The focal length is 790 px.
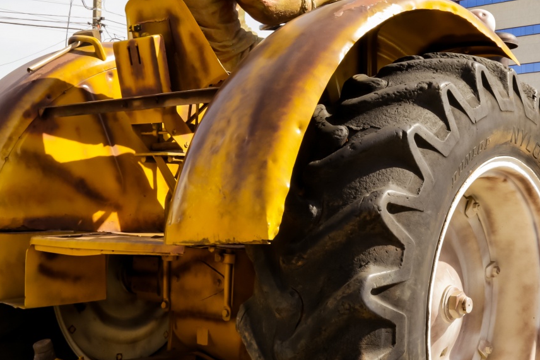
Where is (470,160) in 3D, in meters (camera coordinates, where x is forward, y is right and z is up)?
(2.22, 0.58, 0.06)

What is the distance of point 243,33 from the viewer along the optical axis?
10.4ft

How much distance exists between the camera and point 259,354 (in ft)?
6.28

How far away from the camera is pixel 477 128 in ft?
7.30

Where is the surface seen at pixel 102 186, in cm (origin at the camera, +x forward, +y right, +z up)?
(308, -63, -2)

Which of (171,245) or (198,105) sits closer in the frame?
(171,245)

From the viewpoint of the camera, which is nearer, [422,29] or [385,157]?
[385,157]

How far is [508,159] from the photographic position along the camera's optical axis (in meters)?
2.44

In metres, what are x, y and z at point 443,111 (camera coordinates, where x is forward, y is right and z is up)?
(2.11, 0.47, 0.19)

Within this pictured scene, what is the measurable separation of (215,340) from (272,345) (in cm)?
103

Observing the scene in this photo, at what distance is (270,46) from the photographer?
2.16m

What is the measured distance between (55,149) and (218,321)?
860 millimetres

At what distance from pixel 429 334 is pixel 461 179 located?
0.44 metres

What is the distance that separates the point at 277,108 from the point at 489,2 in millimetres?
74559

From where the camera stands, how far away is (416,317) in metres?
1.95

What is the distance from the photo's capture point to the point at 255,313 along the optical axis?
1.94m

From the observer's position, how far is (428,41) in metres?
2.86

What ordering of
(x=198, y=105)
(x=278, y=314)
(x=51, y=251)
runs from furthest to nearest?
(x=198, y=105)
(x=51, y=251)
(x=278, y=314)

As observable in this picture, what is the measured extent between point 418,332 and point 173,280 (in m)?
1.22

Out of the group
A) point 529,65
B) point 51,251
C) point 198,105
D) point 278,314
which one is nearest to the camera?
point 278,314

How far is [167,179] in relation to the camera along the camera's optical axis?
10.1 feet

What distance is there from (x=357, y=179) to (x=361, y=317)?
1.12 feet

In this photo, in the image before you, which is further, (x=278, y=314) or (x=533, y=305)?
(x=533, y=305)
